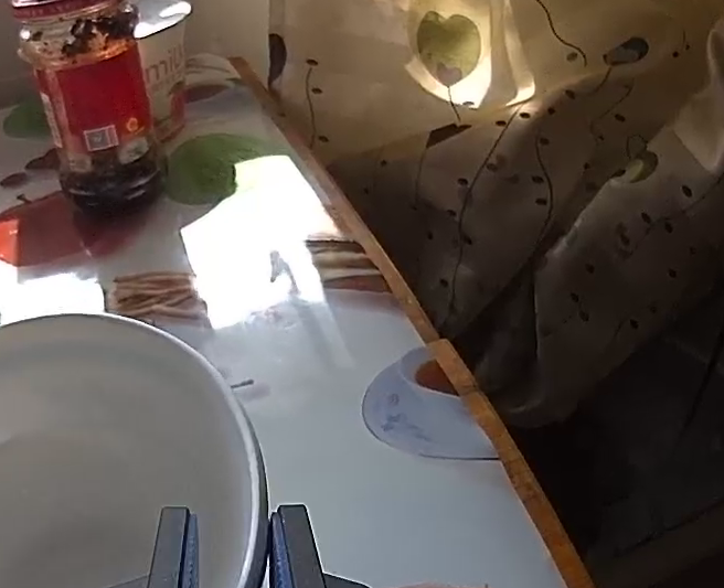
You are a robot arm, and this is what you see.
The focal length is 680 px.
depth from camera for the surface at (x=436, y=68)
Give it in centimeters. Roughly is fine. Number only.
44

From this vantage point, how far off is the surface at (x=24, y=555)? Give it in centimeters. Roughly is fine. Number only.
14

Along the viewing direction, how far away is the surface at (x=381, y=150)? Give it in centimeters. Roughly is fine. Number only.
51

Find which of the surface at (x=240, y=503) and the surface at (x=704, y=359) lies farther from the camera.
surface at (x=704, y=359)

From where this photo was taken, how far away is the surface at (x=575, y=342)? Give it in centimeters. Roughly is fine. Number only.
47

